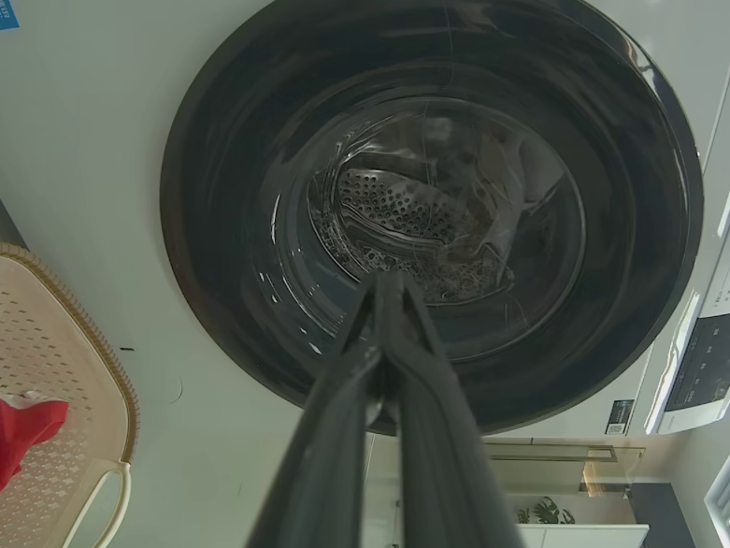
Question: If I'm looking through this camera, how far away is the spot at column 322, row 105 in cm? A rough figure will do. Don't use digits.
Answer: thirty-seven centimetres

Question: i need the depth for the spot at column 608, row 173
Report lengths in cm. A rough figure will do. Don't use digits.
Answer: thirty-six centimetres

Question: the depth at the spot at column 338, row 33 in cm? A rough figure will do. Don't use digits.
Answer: thirty-three centimetres

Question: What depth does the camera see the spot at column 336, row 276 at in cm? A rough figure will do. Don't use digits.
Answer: fifty-two centimetres

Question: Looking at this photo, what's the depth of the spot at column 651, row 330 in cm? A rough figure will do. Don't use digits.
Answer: forty-one centimetres

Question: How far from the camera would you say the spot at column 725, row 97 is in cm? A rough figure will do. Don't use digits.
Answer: thirty-four centimetres

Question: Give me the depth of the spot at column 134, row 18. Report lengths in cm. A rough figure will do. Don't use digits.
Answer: thirty-seven centimetres

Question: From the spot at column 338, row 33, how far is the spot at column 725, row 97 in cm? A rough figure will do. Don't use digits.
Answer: thirty-one centimetres

